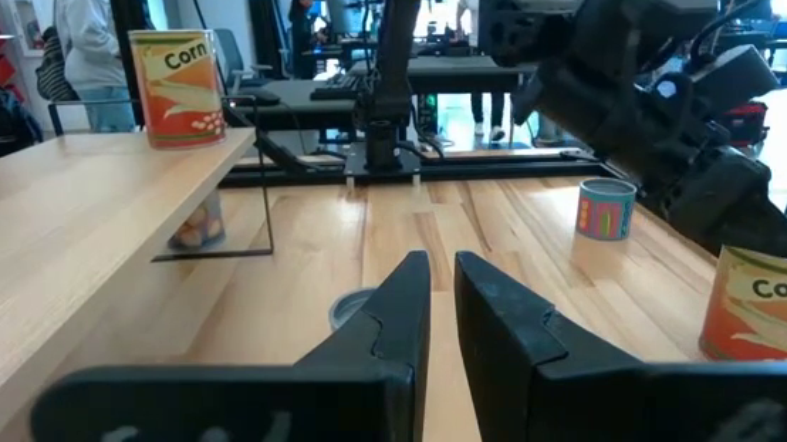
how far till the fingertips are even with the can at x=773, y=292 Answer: about 170 millimetres
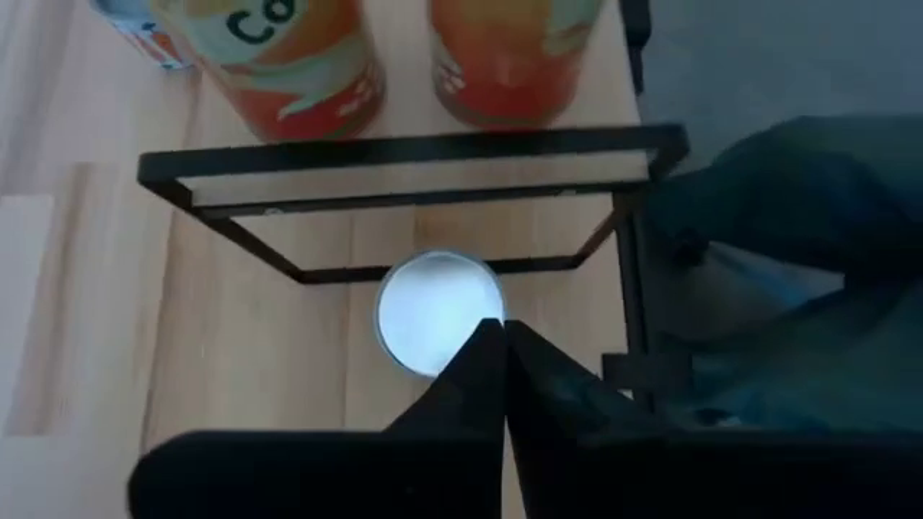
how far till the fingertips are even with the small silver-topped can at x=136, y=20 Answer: about 278 millimetres
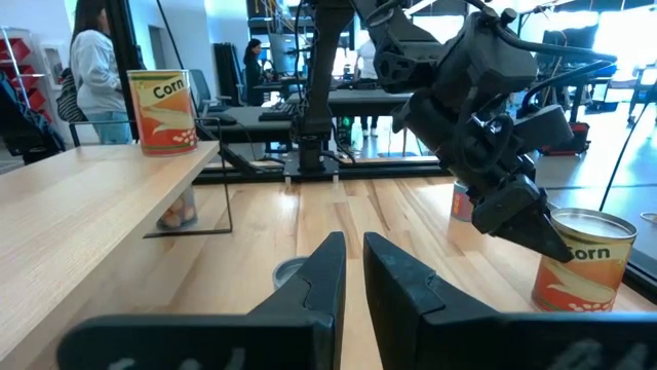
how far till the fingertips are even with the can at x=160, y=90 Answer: about 295 millimetres
